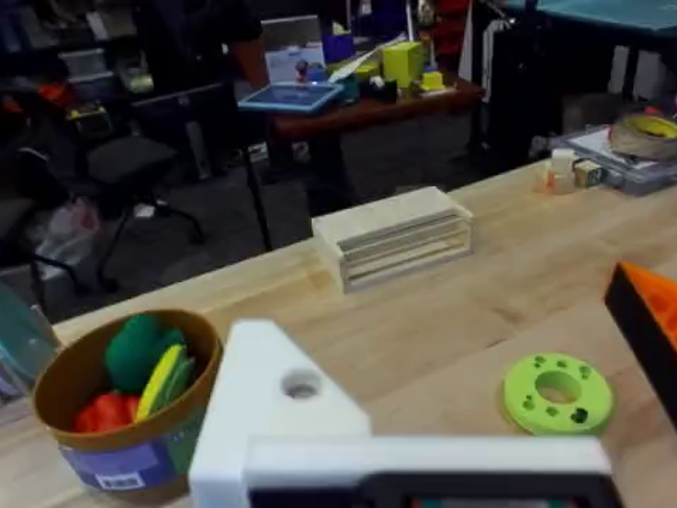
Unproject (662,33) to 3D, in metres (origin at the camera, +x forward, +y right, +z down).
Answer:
(1.524, 0.994, -0.678)

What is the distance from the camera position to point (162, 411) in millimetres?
364

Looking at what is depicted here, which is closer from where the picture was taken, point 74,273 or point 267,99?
point 267,99

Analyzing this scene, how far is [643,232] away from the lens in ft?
2.11

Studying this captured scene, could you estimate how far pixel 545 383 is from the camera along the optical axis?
44.9 cm

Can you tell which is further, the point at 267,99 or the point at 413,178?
the point at 413,178

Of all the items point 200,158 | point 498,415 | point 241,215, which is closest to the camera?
point 498,415

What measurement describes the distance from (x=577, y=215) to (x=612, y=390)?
1.062 ft

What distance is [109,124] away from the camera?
2.82m

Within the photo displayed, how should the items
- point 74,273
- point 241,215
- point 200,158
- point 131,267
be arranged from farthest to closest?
point 200,158
point 241,215
point 131,267
point 74,273

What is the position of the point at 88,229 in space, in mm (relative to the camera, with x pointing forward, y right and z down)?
(2764, -1299, -128)

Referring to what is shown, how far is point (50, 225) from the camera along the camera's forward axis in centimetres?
267.3

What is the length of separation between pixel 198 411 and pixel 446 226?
0.39 m

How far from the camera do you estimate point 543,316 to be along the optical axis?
53.5cm

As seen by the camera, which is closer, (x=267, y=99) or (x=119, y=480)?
(x=119, y=480)

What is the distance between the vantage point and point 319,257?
0.69 meters

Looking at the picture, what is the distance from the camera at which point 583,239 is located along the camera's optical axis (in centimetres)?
65.0

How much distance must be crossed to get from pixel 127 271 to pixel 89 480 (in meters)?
2.27

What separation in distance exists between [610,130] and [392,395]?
61.0cm

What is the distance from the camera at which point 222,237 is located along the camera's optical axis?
267.6 centimetres

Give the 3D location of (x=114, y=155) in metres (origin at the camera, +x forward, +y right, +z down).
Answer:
(2.437, -1.024, -0.451)

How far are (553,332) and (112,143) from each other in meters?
2.54

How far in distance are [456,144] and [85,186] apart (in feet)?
6.93
